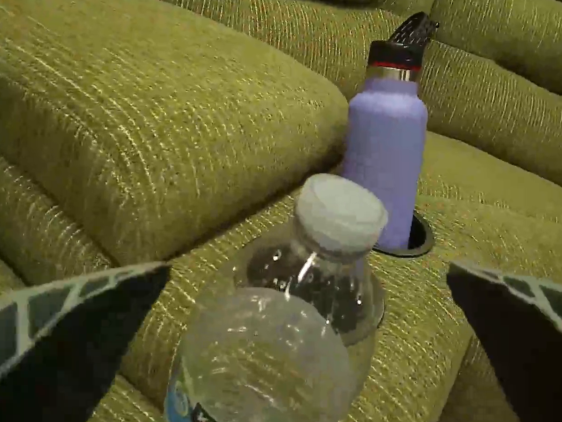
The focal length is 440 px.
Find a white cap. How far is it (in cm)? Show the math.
Location: (342, 215)
Edge pixels: (299, 196), (379, 236)
Span in the image = sqrt((379 - 299)^2 + (236 - 196)^2) = 89 px
Real span: about 2.6 cm
Distance = focal length * real span / span in the image = 440 * 2.6 / 89 = 12.9 cm
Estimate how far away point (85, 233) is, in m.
0.277
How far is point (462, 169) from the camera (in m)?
0.782
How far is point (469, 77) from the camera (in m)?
0.989
